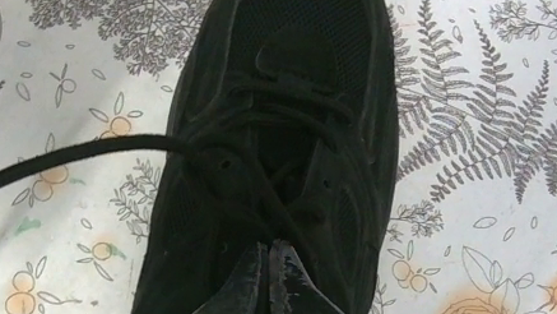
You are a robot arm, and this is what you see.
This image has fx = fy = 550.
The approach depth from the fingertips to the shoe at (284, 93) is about 6cm.
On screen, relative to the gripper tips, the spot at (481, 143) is higher.
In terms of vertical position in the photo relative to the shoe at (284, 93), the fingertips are further down.
